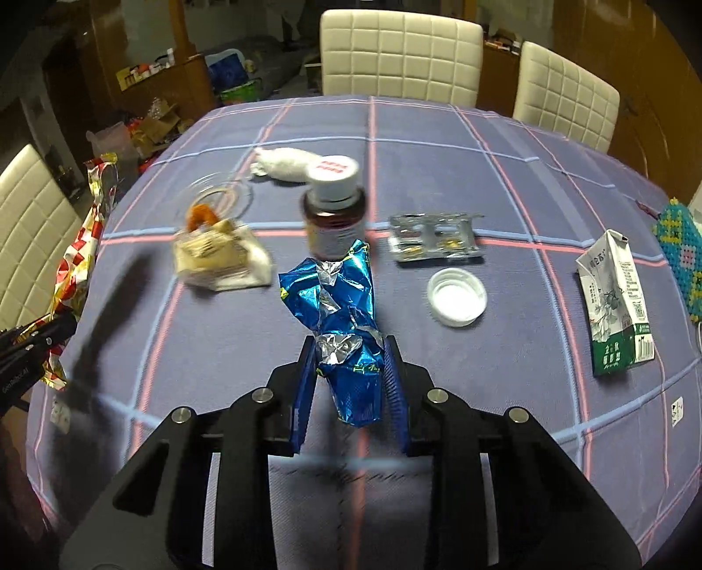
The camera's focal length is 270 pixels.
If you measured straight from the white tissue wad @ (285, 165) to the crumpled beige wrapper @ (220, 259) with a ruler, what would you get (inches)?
4.8
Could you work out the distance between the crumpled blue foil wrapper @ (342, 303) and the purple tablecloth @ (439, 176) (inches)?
8.5
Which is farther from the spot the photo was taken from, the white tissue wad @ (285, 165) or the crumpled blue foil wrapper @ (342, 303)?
white tissue wad
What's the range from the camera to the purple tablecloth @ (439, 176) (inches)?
10.3
